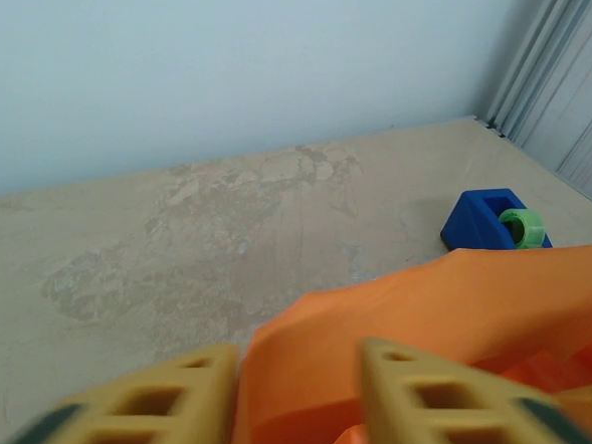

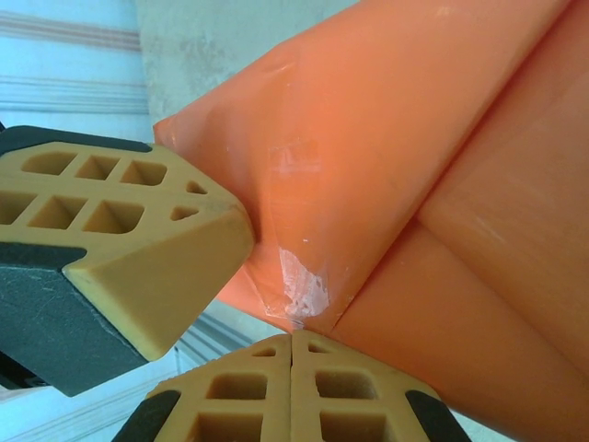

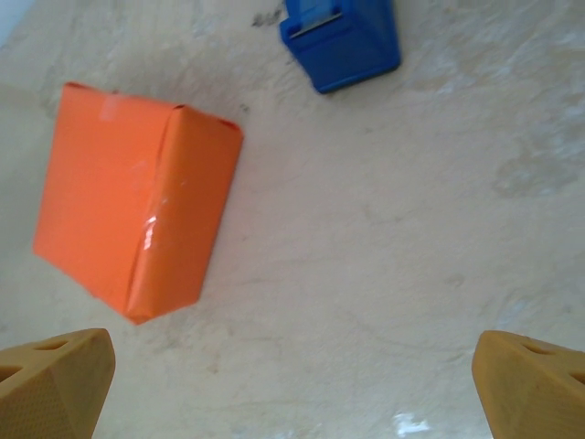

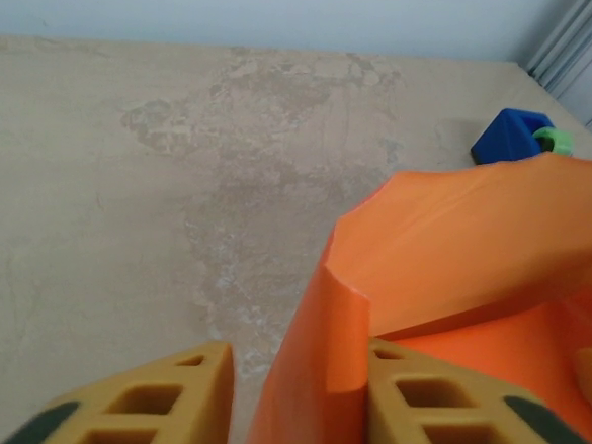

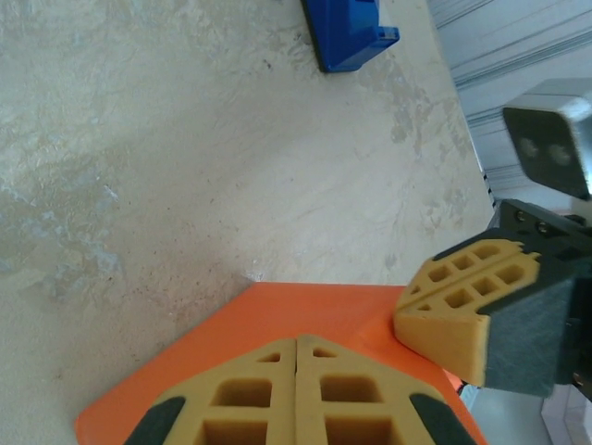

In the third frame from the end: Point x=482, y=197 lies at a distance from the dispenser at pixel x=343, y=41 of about 118 mm.
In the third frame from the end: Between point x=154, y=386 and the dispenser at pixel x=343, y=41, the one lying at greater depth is point x=154, y=386.
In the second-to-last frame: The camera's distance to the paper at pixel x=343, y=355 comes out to 67 mm.
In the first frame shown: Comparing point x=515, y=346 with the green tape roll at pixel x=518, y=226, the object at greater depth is the green tape roll at pixel x=518, y=226.
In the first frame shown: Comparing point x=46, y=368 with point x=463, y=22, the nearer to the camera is point x=46, y=368.
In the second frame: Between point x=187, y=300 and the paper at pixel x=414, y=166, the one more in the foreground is the paper at pixel x=414, y=166.
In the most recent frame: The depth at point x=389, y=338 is 166 mm.
